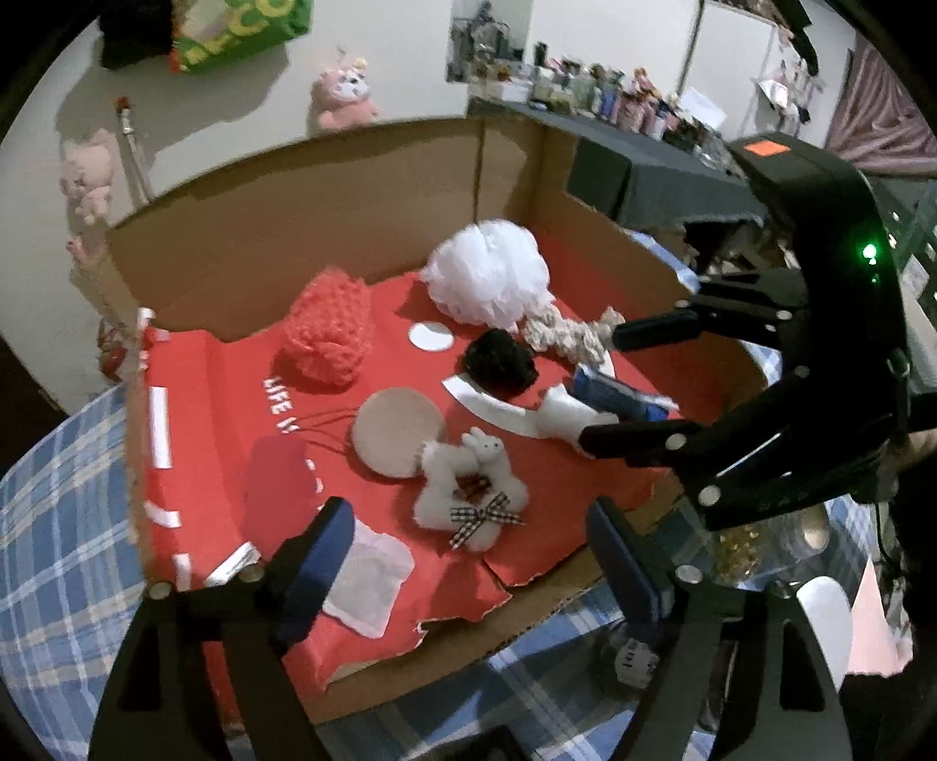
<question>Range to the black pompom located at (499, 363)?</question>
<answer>21.9cm</answer>
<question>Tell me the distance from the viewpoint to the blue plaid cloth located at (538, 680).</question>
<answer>14.4cm</answer>
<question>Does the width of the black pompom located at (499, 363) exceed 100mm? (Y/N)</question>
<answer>N</answer>
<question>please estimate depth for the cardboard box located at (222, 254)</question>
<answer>18.5cm</answer>
